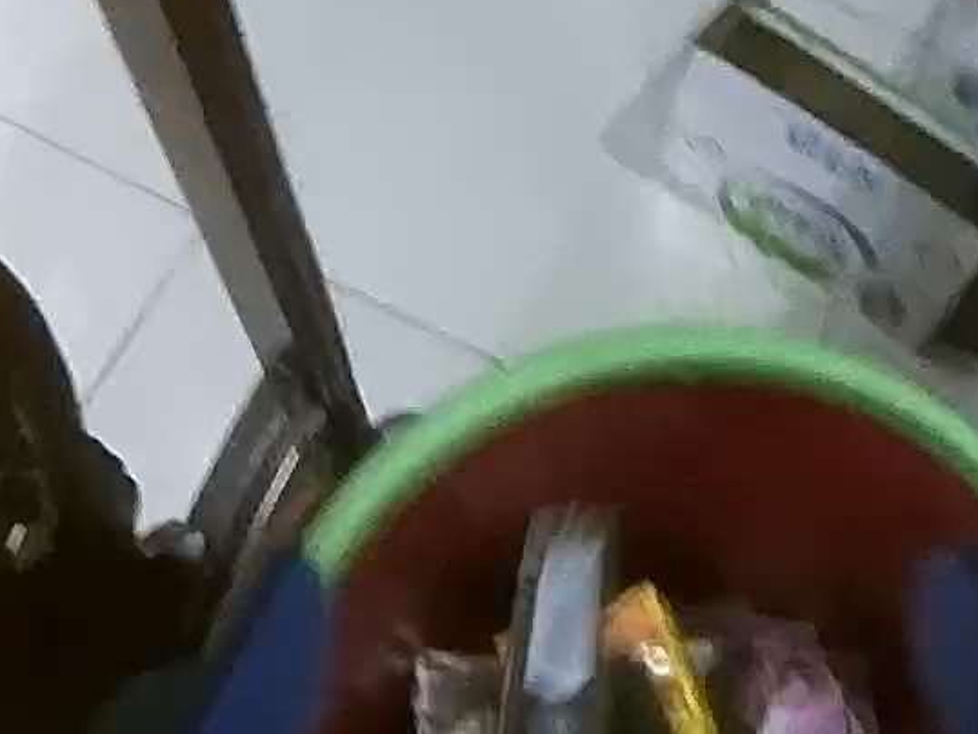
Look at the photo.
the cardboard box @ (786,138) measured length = 33 cm
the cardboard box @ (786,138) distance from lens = 99 cm
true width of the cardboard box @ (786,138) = 20 cm
